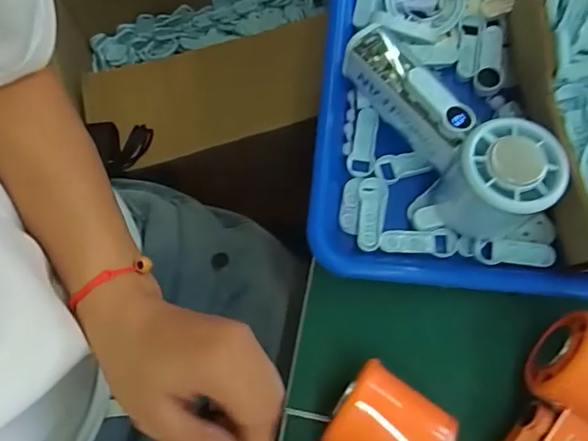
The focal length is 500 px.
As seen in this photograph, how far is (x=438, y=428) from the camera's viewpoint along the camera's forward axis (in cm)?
26.1

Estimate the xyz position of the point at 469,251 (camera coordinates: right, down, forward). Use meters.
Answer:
(0.113, 0.020, 0.321)

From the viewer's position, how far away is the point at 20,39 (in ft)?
0.809

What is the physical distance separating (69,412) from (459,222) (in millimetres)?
266

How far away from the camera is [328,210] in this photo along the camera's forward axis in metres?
0.328

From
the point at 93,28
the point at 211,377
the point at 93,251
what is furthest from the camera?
the point at 93,28

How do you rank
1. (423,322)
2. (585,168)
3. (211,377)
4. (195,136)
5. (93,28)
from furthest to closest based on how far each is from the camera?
(93,28)
(195,136)
(423,322)
(585,168)
(211,377)

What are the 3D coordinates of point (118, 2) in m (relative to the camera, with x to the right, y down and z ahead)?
(-0.271, -0.338, 0.767)

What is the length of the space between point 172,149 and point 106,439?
295 mm

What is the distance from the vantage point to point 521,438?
0.915 ft

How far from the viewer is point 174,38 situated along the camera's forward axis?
32.23 inches

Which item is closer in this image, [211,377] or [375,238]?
[211,377]

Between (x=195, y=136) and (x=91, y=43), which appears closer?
(x=195, y=136)

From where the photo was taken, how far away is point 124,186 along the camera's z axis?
0.471m

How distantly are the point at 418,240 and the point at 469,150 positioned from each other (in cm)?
8.1

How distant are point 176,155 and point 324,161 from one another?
261 millimetres

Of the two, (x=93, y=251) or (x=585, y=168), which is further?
(x=93, y=251)

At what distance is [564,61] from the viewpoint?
0.286 m

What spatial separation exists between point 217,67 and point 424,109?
351 millimetres

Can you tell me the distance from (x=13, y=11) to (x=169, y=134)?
0.305 metres

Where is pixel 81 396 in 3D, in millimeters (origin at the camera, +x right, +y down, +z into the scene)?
(-137, 113, 318)

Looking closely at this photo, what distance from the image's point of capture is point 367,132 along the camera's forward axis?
348mm

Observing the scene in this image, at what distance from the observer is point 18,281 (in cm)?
22.6
